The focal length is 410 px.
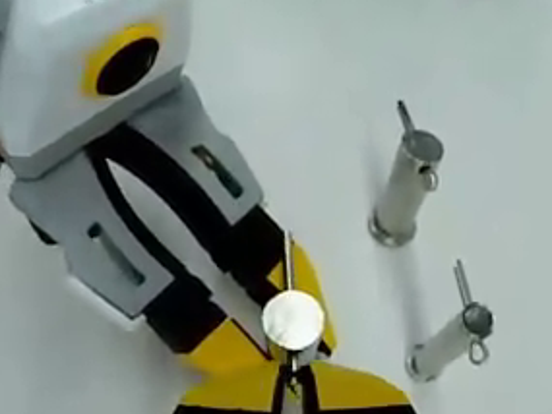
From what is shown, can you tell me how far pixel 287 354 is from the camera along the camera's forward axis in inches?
4.90

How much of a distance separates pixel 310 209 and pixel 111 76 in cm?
14.1

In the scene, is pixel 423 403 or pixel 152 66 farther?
pixel 423 403

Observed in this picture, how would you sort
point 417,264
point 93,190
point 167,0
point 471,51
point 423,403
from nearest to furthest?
point 167,0 < point 93,190 < point 423,403 < point 417,264 < point 471,51

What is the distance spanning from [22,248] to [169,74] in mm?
151

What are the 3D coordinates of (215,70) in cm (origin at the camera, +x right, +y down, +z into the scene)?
(-4.5, -10.2, 29.4)

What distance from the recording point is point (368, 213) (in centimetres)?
22.0

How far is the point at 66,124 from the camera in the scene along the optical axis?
0.351 ft

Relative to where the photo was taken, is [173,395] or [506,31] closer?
[173,395]

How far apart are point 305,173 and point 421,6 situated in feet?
0.82

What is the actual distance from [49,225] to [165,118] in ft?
0.20

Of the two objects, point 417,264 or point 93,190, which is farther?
point 417,264

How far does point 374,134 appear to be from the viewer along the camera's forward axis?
9.99 inches

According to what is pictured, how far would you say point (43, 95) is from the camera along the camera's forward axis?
0.09m

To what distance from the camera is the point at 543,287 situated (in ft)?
0.62

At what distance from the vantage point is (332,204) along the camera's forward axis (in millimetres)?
225

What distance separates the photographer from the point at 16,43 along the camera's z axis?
0.08 meters

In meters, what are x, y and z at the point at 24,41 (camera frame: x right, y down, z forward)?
(-0.061, -0.039, 0.080)

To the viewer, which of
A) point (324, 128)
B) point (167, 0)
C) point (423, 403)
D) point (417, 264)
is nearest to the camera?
point (167, 0)

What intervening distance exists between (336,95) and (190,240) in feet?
0.47

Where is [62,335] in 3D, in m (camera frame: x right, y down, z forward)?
(-0.107, 0.066, 0.180)

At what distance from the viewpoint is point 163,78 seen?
13.5cm

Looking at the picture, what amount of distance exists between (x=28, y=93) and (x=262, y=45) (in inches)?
9.91
